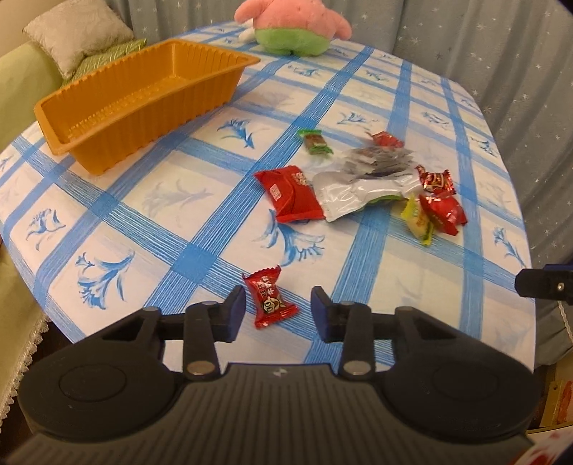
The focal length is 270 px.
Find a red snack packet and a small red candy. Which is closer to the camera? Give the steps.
Red snack packet: at (273, 309), depth ≈ 17.0 cm
Small red candy: at (444, 210), depth ≈ 21.6 cm
Comparison: 17.0 < 21.6
Answer: red snack packet
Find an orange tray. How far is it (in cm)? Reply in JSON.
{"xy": [84, 113], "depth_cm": 30.1}
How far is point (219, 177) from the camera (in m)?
0.25
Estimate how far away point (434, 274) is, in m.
0.21
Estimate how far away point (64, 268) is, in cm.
17.8
